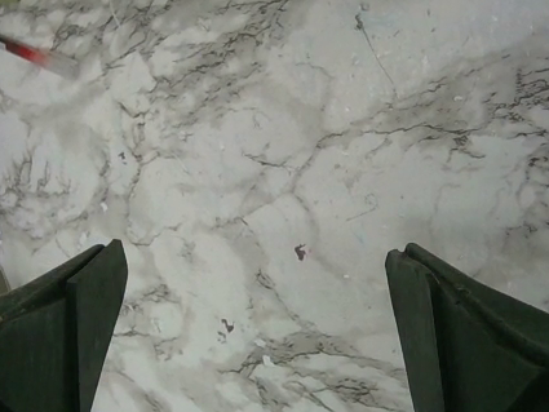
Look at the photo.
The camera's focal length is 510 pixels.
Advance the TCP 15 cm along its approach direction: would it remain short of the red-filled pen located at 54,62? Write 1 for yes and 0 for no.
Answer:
1
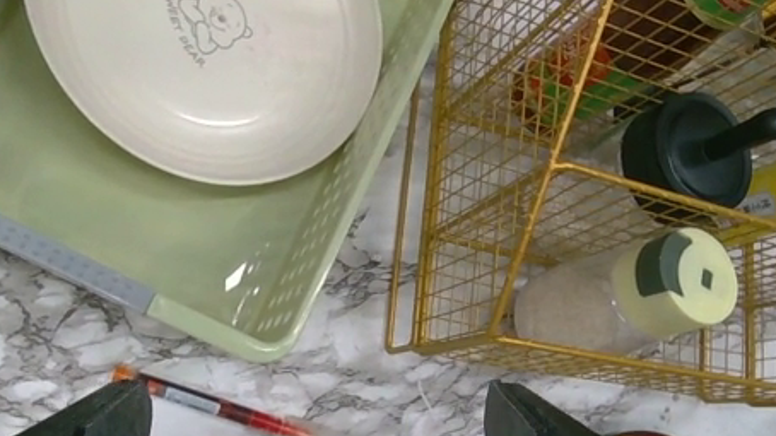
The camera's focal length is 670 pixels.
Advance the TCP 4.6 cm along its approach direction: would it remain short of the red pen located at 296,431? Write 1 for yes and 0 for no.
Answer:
1
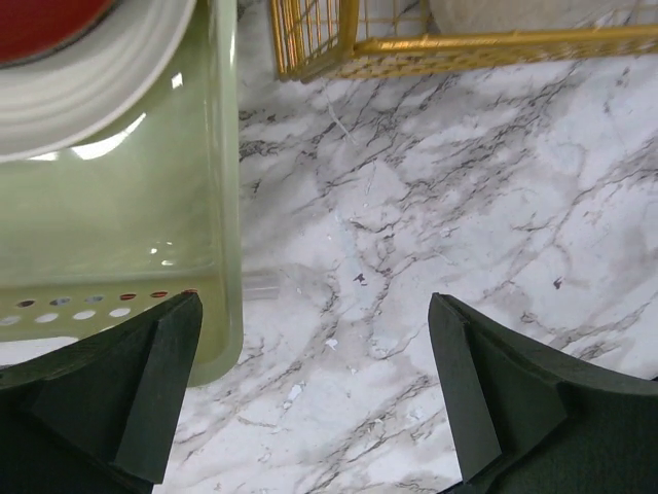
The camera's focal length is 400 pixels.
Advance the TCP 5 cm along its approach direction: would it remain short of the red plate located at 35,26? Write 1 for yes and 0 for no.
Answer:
1
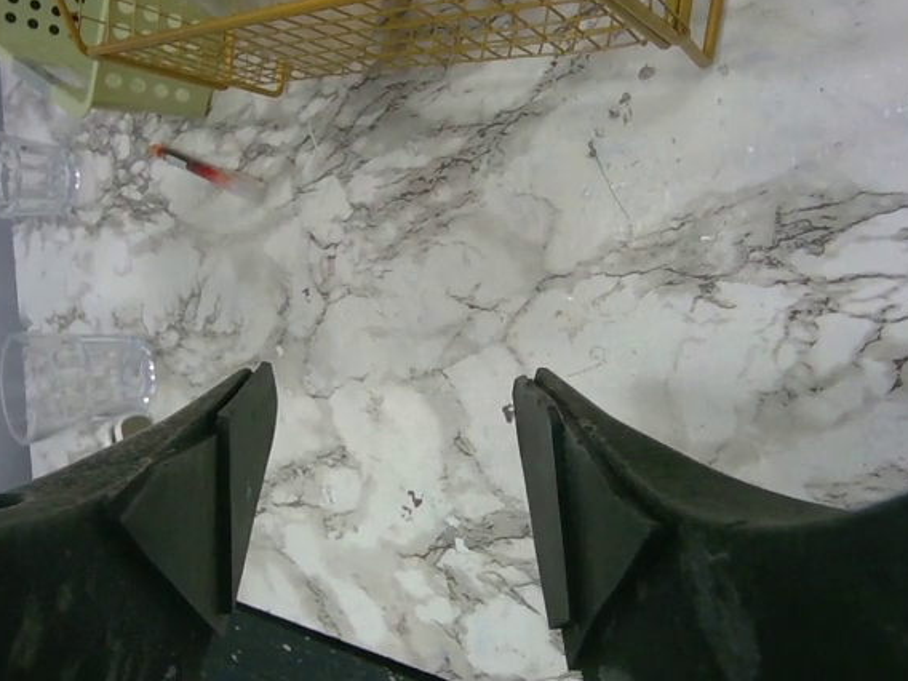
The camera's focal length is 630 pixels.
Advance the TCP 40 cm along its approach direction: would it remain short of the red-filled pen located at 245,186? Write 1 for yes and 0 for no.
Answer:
0
